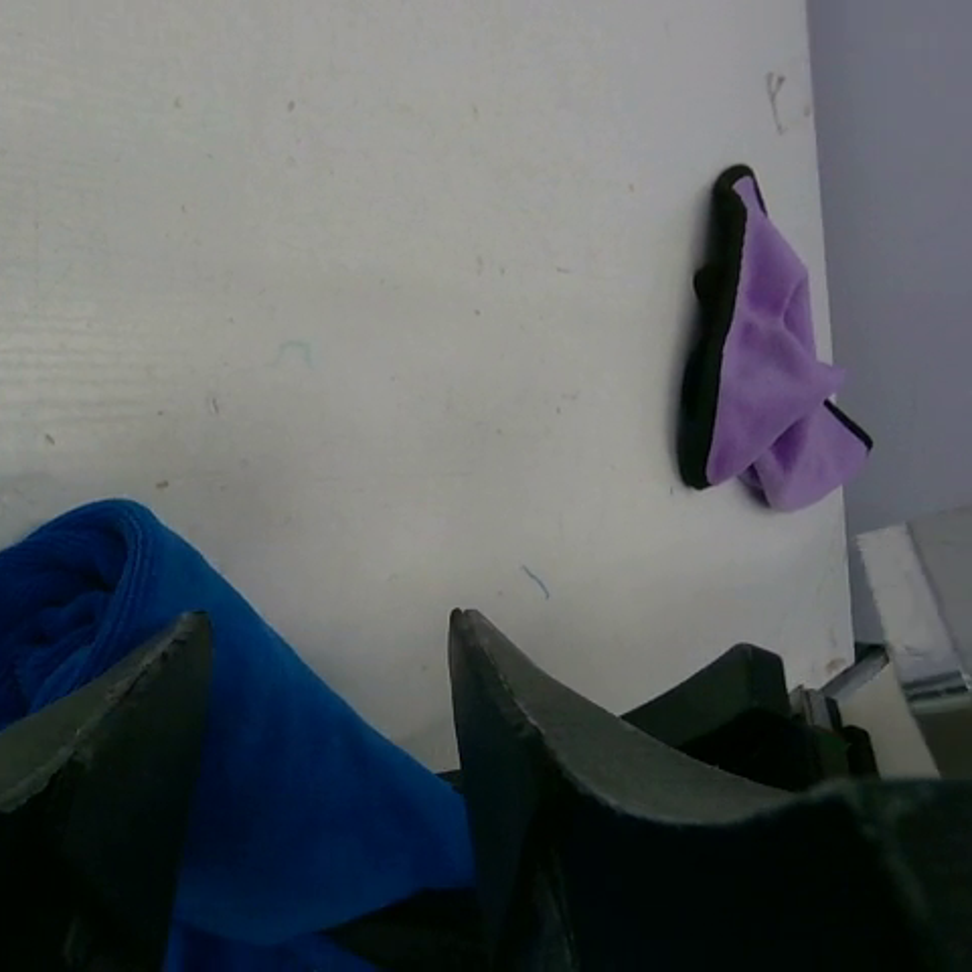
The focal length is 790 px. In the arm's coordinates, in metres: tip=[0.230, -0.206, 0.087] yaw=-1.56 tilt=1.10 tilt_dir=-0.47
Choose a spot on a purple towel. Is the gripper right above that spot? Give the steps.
Purple towel: at (768, 375)
Spot straight below the gripper: (220, 609)
Offset right in the image ≈ 0.350 m
Offset up in the image ≈ 0.108 m
Image right, in the arm's axes = (cos(yaw), sin(yaw)) = (cos(-1.56), sin(-1.56)) = (0.011, -1.000)
Image up, in the arm's axes = (-sin(yaw), cos(yaw)) = (1.000, 0.011)
Move = offset right × image right + offset up × image up = 0.350 × (0.011, -1.000) + 0.108 × (1.000, 0.011) = (0.112, -0.349) m
Target = tip + move = (0.230, -0.206) + (0.112, -0.349) = (0.342, -0.555) m
Length of the move = √(0.112² + (-0.349)²) = 0.367 m
Lined up (within 0.02 m)? 0.367 ≥ 0.02, so no
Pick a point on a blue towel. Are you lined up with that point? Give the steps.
Blue towel: at (221, 730)
Spot straight below the gripper: (220, 609)
Offset right in the image ≈ -0.005 m
Offset up in the image ≈ -0.024 m
Image right, in the arm's axes = (cos(yaw), sin(yaw)) = (cos(-1.56), sin(-1.56)) = (0.011, -1.000)
Image up, in the arm's axes = (-sin(yaw), cos(yaw)) = (1.000, 0.011)
Move = offset right × image right + offset up × image up = -0.005 × (0.011, -1.000) + (-0.024) × (1.000, 0.011) = (-0.024, 0.005) m
Target = tip + move = (0.230, -0.206) + (-0.024, 0.005) = (0.206, -0.201) m
Length of the move = √((-0.024)² + 0.005²) = 0.025 m
Lined up (within 0.02 m)? 0.025 ≥ 0.02, so no
